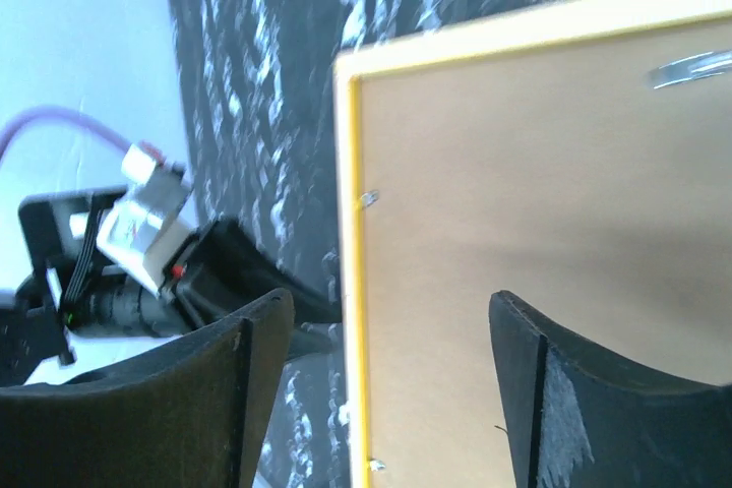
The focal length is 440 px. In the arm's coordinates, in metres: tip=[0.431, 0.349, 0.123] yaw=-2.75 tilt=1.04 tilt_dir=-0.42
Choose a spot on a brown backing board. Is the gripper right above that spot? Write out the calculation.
Brown backing board: at (612, 197)
Where the gripper would land: (553, 257)
Error right in the picture: about 0.028 m
Error up in the picture: about 0.031 m
Picture right, in the arm's axes = (cos(yaw), sin(yaw)) = (cos(-2.75), sin(-2.75)) = (-0.924, -0.382)
Picture up, in the arm's axes = (-sin(yaw), cos(yaw)) = (0.382, -0.924)
Move = error right * picture right + error up * picture up = 0.028 * (-0.924, -0.382) + 0.031 * (0.382, -0.924) = (-0.014, -0.039) m
Target = tip + move = (0.431, 0.349) + (-0.014, -0.039) = (0.417, 0.310) m
Distance to move = sqrt((-0.014)^2 + (-0.039)^2) = 0.041 m
Lined up (within 0.02 m)? 0.041 >= 0.02, so no
